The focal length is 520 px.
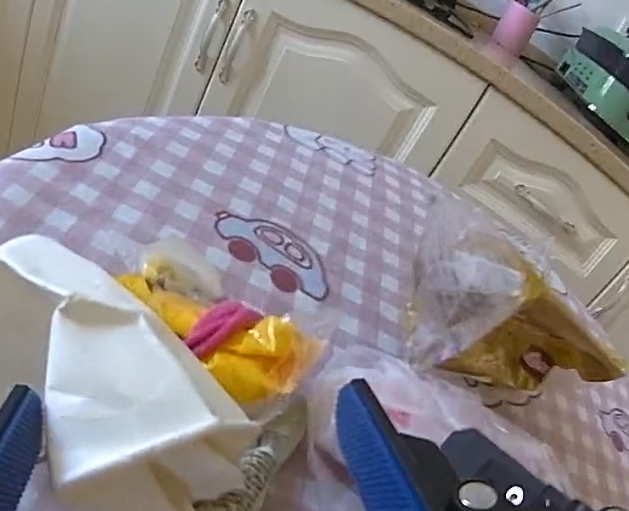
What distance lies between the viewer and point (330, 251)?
30.0cm

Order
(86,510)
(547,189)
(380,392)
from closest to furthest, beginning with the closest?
(86,510) < (380,392) < (547,189)

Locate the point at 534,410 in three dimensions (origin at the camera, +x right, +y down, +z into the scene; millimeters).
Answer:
(139, 91, 291)

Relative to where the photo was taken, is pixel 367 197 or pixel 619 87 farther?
pixel 619 87

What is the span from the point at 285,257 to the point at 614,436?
0.275 m

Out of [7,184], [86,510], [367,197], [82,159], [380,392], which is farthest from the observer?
[367,197]

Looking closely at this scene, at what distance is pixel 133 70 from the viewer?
88.0cm

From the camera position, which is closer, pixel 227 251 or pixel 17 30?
pixel 227 251

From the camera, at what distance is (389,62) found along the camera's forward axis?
2.555 ft

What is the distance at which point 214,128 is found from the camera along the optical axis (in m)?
0.338

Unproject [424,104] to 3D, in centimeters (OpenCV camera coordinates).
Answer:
(18.3, -23.5, 80.1)

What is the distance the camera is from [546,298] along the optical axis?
0.177 metres

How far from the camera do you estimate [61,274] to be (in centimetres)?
12.5

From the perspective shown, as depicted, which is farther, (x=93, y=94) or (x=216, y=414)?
(x=93, y=94)

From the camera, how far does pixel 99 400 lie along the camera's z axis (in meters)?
0.106

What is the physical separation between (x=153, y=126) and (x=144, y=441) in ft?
0.805

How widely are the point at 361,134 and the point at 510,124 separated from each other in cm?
25.1

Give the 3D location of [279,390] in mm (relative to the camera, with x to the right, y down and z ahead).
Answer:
(-11, 46, 174)

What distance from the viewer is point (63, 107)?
954 millimetres

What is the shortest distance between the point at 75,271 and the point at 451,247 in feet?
0.522

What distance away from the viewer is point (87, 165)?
0.824ft

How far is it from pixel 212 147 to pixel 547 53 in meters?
1.167

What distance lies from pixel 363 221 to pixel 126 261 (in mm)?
170
